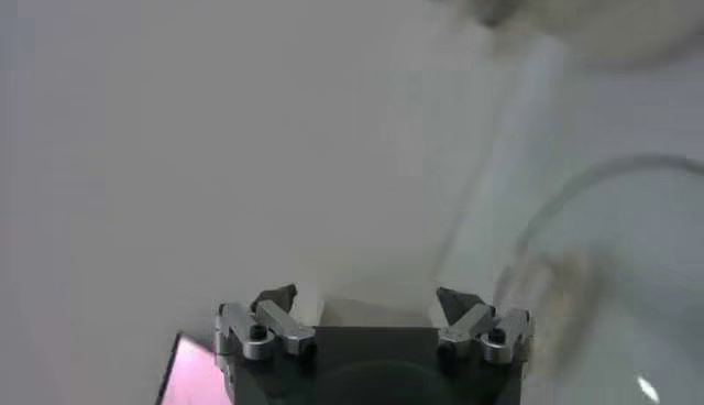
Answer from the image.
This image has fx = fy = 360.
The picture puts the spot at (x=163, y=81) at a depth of 67.1 cm.
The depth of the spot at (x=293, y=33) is 65.0 cm.
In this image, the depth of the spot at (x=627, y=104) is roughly 33.6 cm.
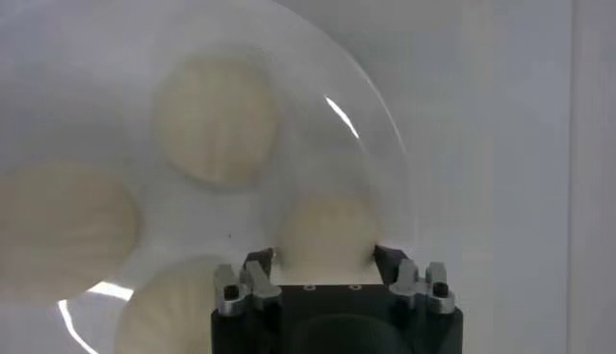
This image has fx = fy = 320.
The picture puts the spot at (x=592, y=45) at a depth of 33.2 cm.
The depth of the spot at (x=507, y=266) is 31.6 cm.
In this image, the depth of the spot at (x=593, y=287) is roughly 34.6 cm.
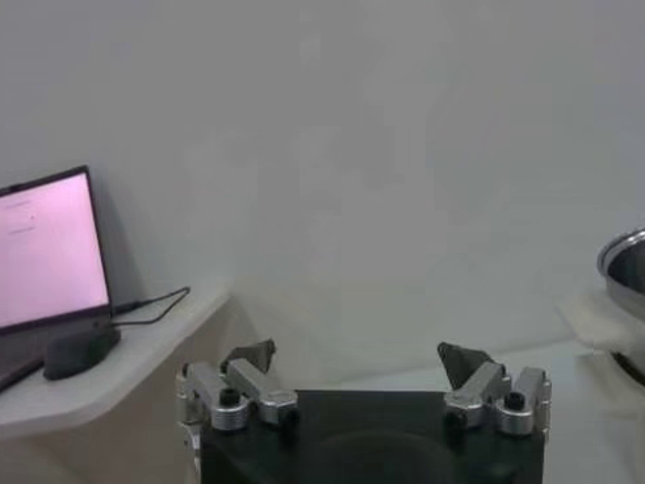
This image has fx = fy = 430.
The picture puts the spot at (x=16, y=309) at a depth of 74.2 cm.
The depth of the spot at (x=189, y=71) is 67.6 cm.
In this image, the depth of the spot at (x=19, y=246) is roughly 74.4 cm.
